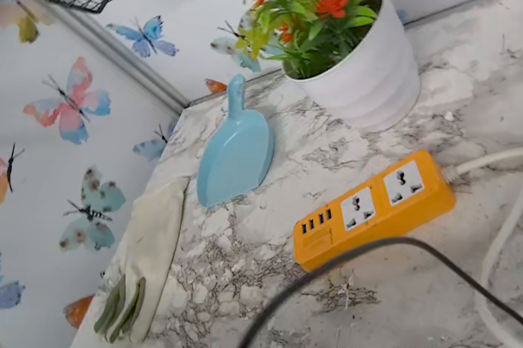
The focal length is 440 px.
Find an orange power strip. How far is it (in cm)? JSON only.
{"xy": [403, 197], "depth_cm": 38.8}
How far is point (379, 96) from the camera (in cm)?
44.2
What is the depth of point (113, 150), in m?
0.86
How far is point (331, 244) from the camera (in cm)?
41.2
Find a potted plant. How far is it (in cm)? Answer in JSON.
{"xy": [324, 23], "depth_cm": 40.3}
